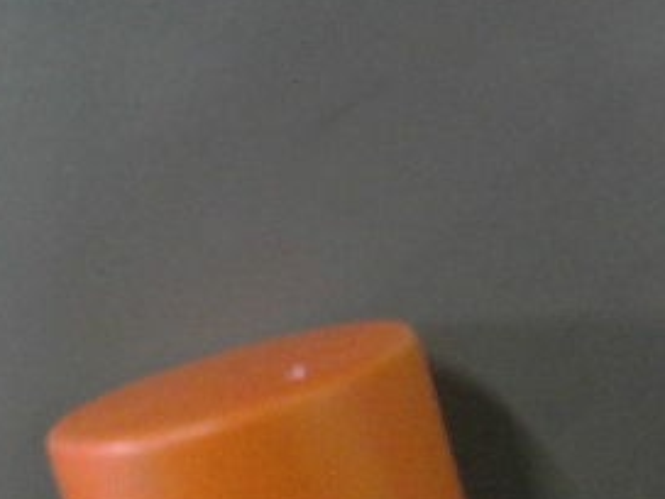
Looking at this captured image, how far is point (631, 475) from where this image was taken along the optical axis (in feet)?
0.514

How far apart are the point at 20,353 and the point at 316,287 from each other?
0.139 feet

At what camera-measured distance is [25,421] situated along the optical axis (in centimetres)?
15.6

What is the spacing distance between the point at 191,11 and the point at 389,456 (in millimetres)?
68

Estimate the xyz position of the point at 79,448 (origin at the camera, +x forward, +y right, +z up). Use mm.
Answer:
(119, -27, -21)

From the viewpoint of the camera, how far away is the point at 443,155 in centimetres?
15.4

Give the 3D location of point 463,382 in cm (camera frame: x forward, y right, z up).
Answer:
(15.6, 1.8, -1.8)

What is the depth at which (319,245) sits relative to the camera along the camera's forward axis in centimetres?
15.5

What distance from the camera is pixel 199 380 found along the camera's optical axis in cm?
13.8

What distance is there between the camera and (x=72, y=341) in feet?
0.510

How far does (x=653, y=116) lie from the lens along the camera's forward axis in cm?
15.5

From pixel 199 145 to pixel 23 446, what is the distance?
1.94 inches

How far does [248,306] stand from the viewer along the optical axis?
0.155 m

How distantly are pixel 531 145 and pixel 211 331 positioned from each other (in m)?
0.050

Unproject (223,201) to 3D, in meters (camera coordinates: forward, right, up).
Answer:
(0.154, -0.015, 0.007)

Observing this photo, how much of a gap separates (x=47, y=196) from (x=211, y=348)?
31 millimetres

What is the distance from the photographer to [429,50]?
0.154 metres

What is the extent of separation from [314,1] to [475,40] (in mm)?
22
